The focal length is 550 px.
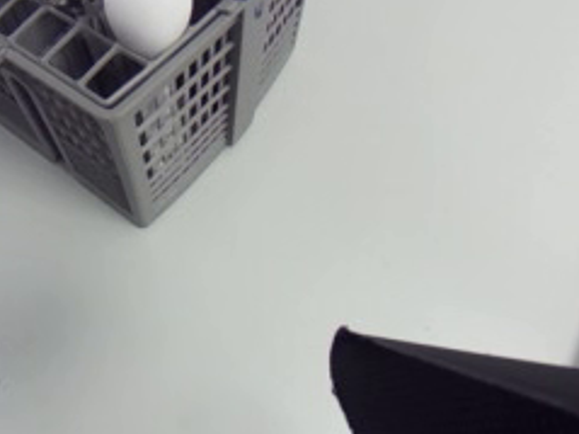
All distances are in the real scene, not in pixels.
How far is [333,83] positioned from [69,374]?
0.704 ft

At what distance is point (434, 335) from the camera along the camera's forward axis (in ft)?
0.892

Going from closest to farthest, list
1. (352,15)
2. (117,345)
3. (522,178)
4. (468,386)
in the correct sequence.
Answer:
(468,386)
(117,345)
(522,178)
(352,15)

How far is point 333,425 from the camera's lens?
0.250 meters

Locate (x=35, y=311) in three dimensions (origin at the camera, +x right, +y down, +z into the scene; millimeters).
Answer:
(-123, 48, 247)

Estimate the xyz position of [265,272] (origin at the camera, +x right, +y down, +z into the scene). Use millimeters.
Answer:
(-12, 27, 271)

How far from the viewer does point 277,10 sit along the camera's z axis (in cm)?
22.6

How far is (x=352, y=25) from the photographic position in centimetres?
33.4

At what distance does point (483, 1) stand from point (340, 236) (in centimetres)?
21.4

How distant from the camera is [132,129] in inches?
7.07

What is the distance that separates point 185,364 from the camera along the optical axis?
0.820ft

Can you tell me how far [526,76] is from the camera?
34.1cm

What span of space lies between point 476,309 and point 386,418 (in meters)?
0.211

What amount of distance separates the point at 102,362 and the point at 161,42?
15.7cm

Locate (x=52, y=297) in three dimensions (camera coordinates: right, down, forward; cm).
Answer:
(-11.5, 4.0, 25.1)

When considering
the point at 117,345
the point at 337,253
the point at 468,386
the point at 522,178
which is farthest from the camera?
the point at 522,178

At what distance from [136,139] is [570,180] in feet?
0.876

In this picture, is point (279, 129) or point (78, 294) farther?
point (279, 129)

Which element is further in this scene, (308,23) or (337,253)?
(308,23)

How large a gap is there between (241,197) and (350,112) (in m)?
0.082

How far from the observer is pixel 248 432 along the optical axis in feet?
0.798

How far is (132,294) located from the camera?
258 mm
